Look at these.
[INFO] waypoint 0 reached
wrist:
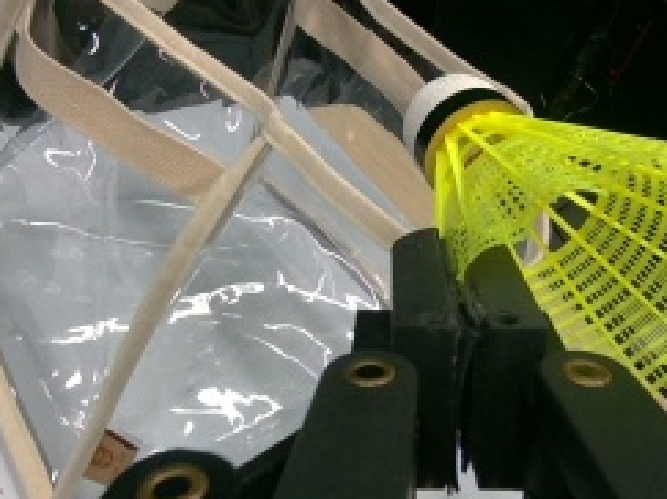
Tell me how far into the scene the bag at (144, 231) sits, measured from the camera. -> Looking through the camera, the bag at (144, 231) is about 42.6 centimetres away.
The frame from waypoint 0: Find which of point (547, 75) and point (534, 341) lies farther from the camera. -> Between point (534, 341) and point (547, 75), the one that lies farther from the camera is point (547, 75).
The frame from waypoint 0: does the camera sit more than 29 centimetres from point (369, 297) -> Yep
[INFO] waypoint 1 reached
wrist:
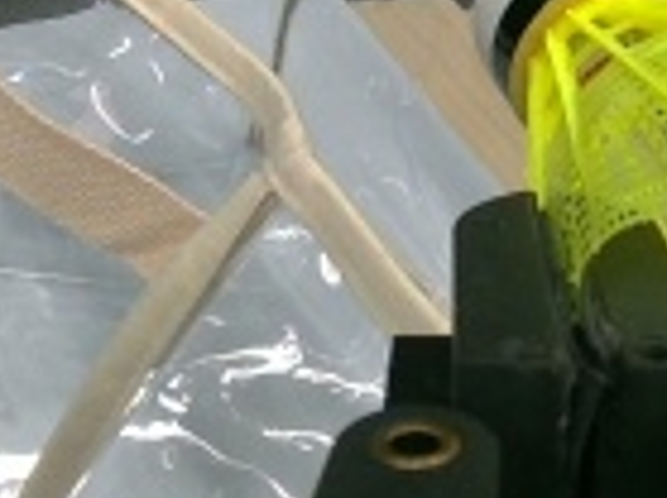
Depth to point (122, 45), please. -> The distance from the camera to point (122, 45) is 49.9 centimetres.
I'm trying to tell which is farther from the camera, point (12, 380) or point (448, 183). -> Out of point (12, 380) and point (448, 183), the one further from the camera is point (448, 183).
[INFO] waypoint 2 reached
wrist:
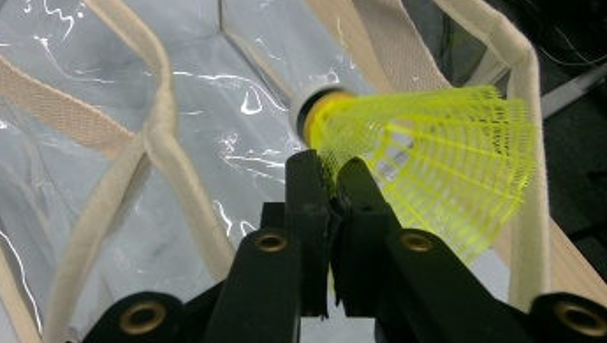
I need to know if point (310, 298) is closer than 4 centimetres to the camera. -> Nope
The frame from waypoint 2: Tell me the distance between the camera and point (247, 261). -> The camera sees point (247, 261) at a depth of 6.6 centimetres.
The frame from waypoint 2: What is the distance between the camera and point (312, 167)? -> Point (312, 167) is at a depth of 10.2 centimetres.
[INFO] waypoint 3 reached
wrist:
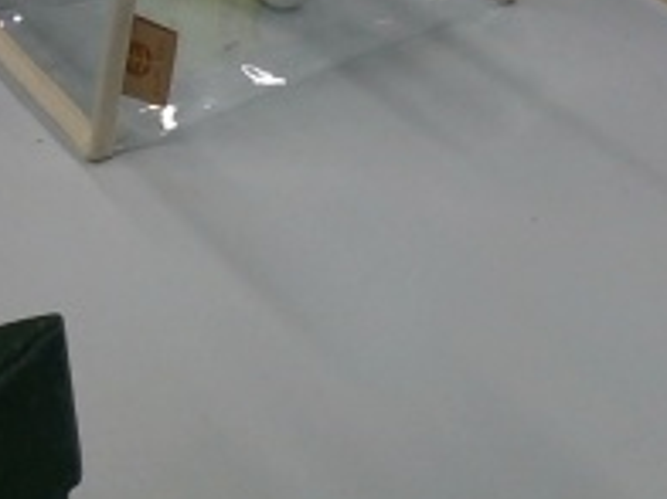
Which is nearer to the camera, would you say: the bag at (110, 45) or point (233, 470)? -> Weighing the bag at (110, 45) against point (233, 470) for camera distance, the nearer is point (233, 470).
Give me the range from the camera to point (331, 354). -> Looking through the camera, point (331, 354) is about 24.4 centimetres away.
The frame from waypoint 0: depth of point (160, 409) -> Judging by eye, point (160, 409) is 34.3 centimetres from the camera.
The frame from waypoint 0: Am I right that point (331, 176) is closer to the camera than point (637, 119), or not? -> Yep
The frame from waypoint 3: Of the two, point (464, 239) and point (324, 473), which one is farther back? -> Measured from the camera, the farther of point (464, 239) and point (324, 473) is point (464, 239).
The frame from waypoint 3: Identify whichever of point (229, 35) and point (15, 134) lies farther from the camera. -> Of point (229, 35) and point (15, 134), the more remote from the camera is point (229, 35).
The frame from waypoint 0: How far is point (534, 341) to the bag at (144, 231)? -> The direct distance between point (534, 341) and the bag at (144, 231) works out to 38.4 centimetres.
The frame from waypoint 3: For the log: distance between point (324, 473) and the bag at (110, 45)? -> The straight-line distance between point (324, 473) and the bag at (110, 45) is 17.5 centimetres.
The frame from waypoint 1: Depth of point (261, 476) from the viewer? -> The camera is separated from point (261, 476) by 37.1 centimetres.
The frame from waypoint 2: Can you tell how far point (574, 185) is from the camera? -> In camera coordinates, point (574, 185) has a depth of 120.1 centimetres.
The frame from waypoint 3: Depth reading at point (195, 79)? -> The range from the camera to point (195, 79) is 34.3 centimetres.
